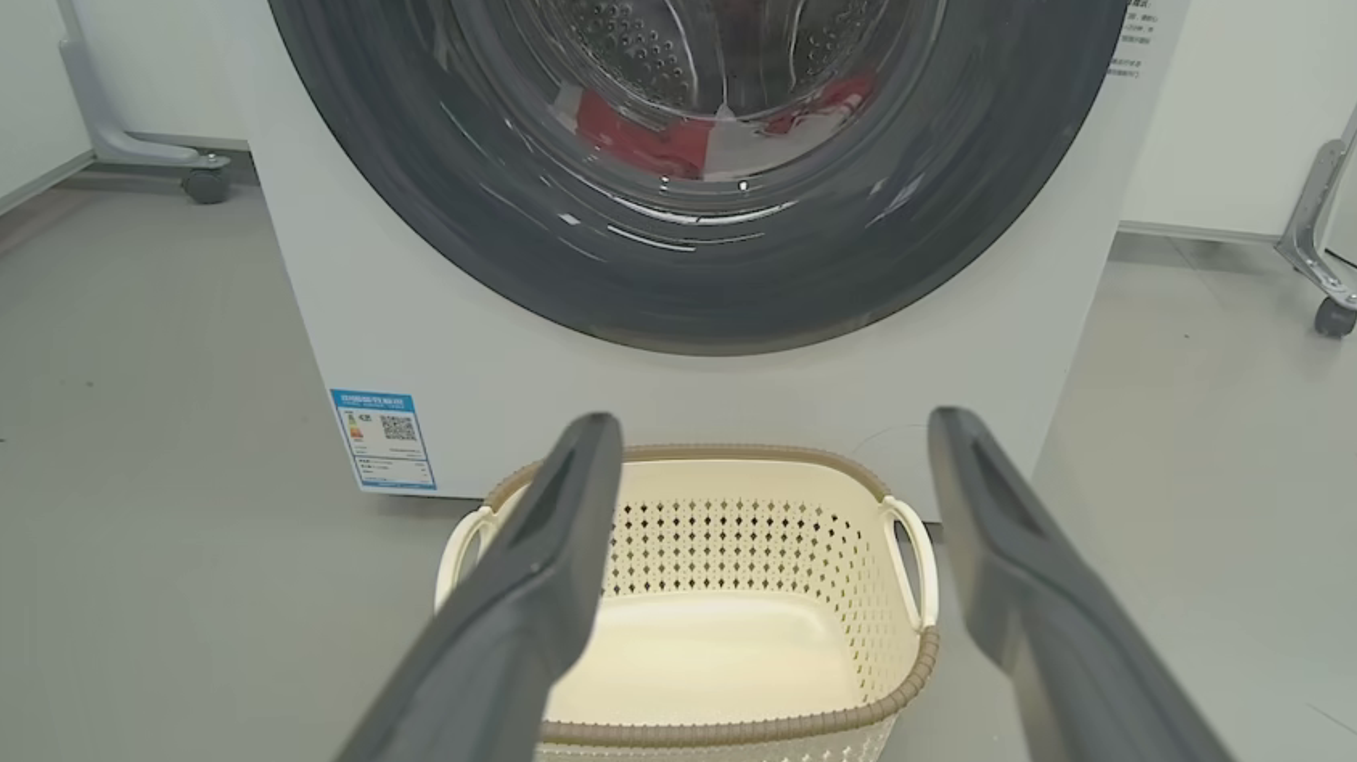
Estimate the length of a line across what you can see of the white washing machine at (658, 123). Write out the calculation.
Real size ~ 54.8 cm
Endpoints: (248, 123), (1147, 123)
Size in pixels = 1147 - 248 = 899 px
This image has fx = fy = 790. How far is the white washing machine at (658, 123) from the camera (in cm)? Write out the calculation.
Distance from the camera = focal length * real size / size in pixels = 790 * 54.8 / 899 = 48.2 cm
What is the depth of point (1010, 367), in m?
0.567
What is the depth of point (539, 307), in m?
0.494
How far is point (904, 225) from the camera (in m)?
0.473
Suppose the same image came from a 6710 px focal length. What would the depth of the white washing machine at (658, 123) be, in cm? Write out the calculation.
Distance from the camera = focal length * real size / size in pixels = 6710 * 54.8 / 899 = 409.0 cm
